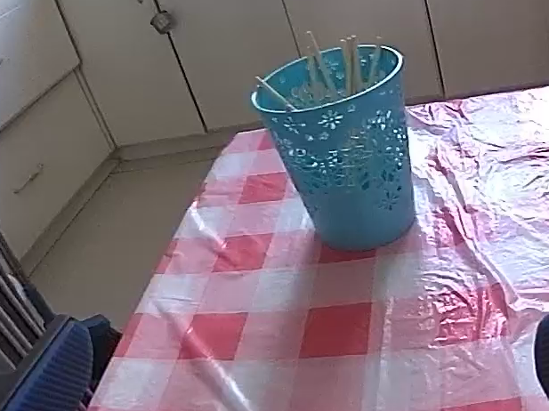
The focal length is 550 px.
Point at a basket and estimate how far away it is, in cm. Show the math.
Pixel: (346, 148)
Endpoints: (284, 165), (408, 137)
Size in the image = sqrt((408 - 284)**2 + (165 - 137)**2) = 127 px
Actual size ~ 10.8 cm
Depth = focal length * actual size / size in the image = 550 * 10.8 / 127 = 46.8 cm
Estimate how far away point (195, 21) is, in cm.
149.6
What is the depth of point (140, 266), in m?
1.324
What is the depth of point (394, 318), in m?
0.424
